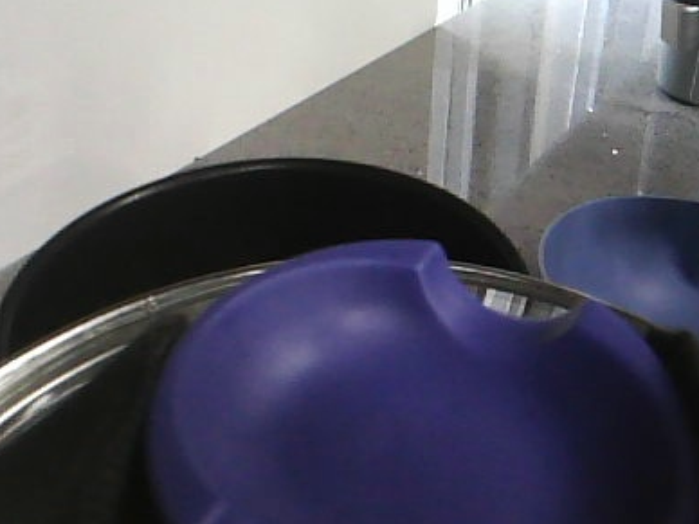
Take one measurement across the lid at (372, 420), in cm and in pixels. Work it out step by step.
Real size: about 5.1 cm
Edges: (152, 420), (681, 420)
Size in pixels = 681 - 152 = 529 px
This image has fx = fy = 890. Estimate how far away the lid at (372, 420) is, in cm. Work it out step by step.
Depth = focal length * real size / size in pixels = 890 * 5.1 / 529 = 8.6 cm
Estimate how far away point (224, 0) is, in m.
0.621
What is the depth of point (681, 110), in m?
0.762
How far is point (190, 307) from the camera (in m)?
0.201
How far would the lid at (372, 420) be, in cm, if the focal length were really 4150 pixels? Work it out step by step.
Depth = focal length * real size / size in pixels = 4150 * 5.1 / 529 = 40.0 cm
